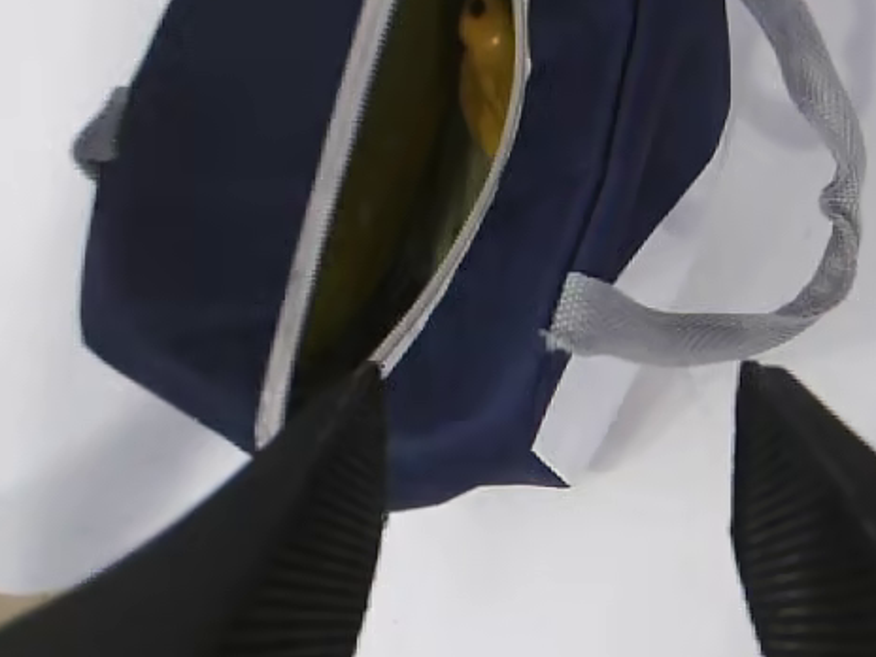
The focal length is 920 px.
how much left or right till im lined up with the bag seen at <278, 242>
Just about 66 millimeters to the left.

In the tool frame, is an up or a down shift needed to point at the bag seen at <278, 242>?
For pointing at the bag seen at <278, 242>, the required vertical shift in the gripper frame is down.

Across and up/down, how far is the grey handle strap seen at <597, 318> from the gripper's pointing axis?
The gripper should go 12 millimeters to the right and 36 millimeters down.

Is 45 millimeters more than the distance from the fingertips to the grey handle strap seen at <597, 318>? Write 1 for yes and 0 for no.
0

